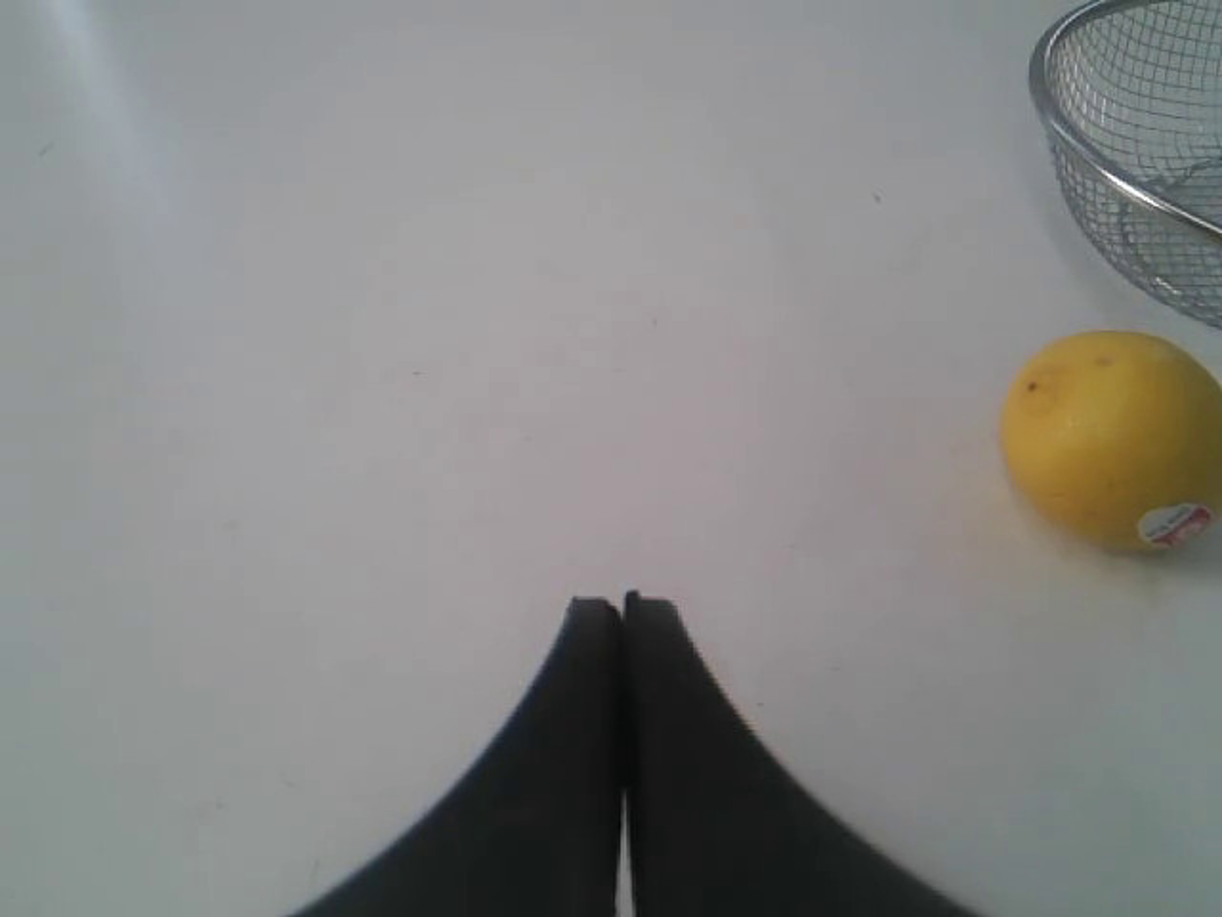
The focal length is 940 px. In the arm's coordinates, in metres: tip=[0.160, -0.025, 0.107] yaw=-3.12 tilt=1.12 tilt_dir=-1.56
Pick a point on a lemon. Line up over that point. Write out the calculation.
Lemon: at (1114, 436)
Spot straight below the gripper: below the image
Gap right in the image ≈ 0.122 m
Gap up in the image ≈ 0.096 m
Image right, in the arm's axes = (cos(yaw), sin(yaw)) = (cos(-3.12), sin(-3.12)) = (-1.000, -0.022)
Image up, in the arm's axes = (-sin(yaw), cos(yaw)) = (0.022, -1.000)
Move = gap right × image right + gap up × image up = 0.122 × (-1.000, -0.022) + 0.096 × (0.022, -1.000) = (-0.120, -0.099) m
Goal = tip + move = (0.160, -0.025) + (-0.120, -0.099) = (0.040, -0.124) m
Length of the move = √((-0.120)² + (-0.099)²) = 0.156 m
Lined up already (within 0.02 m)? 0.156 ≥ 0.02, so no
